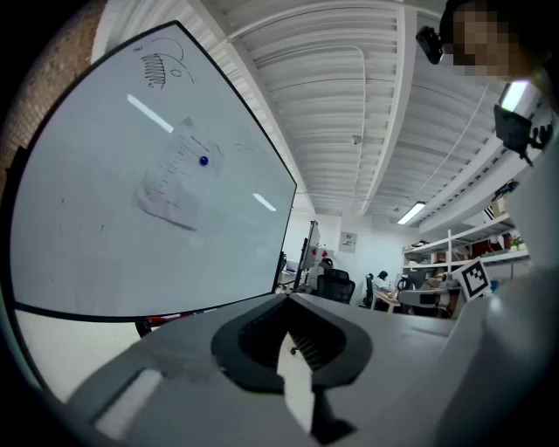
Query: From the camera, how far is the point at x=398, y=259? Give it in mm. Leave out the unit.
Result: 2260
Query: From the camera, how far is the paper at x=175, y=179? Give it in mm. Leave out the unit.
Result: 320
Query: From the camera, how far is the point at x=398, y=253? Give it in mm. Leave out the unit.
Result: 2299
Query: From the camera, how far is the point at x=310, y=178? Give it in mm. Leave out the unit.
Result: 2426
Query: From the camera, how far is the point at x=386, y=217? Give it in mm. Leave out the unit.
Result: 2596
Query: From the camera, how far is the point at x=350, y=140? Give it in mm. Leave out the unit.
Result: 1470
